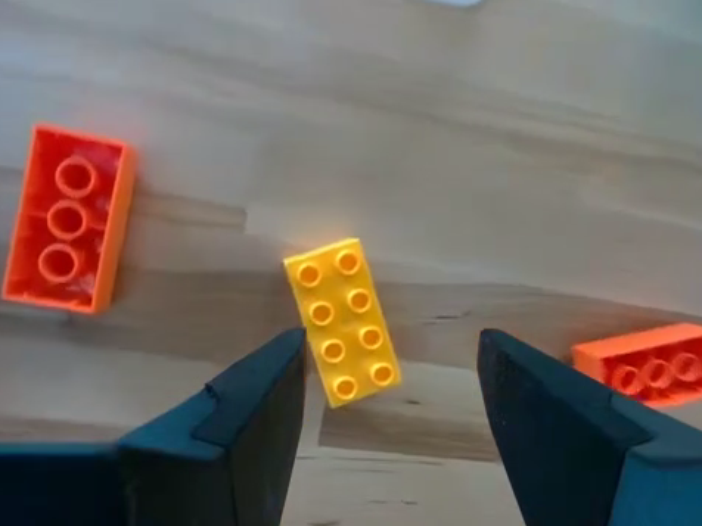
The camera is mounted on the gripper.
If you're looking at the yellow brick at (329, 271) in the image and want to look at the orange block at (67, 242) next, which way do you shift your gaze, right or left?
Left.

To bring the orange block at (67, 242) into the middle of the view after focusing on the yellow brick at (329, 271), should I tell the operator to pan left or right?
Left.

